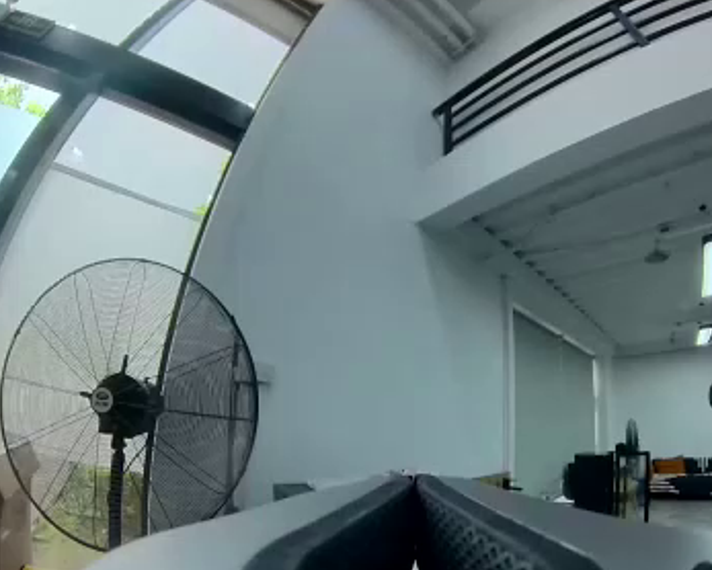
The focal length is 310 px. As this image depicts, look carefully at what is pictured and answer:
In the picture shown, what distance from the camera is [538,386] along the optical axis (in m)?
3.258

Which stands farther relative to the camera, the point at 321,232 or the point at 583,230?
the point at 583,230

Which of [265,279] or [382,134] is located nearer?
[265,279]

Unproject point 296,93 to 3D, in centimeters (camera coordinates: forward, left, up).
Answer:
(190.1, 41.0, 123.5)

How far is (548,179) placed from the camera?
5.369 ft

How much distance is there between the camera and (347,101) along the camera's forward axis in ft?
7.141

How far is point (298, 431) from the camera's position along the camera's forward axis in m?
1.358

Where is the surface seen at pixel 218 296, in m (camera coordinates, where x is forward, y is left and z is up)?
(1.334, 0.596, -0.041)

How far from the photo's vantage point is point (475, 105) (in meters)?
2.558

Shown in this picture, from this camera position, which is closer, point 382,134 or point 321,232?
point 321,232

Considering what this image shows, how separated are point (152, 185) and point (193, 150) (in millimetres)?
352

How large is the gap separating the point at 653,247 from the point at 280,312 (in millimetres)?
3454

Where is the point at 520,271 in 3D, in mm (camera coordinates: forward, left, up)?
(3050, -1747, 176)

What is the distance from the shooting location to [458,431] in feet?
6.525

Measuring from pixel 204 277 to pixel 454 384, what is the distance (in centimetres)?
173.2

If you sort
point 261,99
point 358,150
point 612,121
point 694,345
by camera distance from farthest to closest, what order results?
1. point 694,345
2. point 358,150
3. point 261,99
4. point 612,121

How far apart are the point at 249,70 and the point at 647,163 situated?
294.7cm

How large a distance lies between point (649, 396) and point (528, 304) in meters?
4.102

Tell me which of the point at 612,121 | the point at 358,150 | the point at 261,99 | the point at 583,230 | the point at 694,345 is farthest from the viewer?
the point at 694,345

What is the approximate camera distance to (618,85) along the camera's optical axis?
1202mm

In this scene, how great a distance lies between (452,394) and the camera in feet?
6.730

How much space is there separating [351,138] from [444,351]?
5.333 ft

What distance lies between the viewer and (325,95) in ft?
6.714
